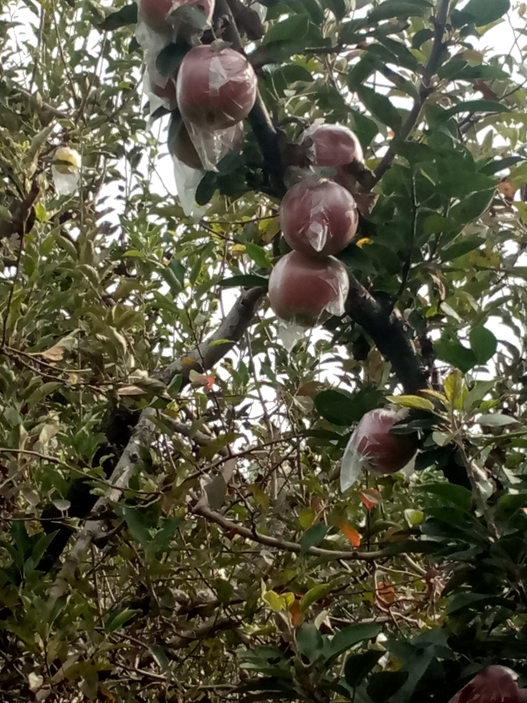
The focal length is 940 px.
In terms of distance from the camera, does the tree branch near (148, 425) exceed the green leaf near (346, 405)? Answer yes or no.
yes

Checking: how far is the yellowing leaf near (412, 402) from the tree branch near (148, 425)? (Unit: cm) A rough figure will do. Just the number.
53

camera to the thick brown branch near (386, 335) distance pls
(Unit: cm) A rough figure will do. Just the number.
99

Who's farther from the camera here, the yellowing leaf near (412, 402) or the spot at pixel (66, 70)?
spot at pixel (66, 70)

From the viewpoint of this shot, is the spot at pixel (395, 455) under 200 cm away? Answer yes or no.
yes

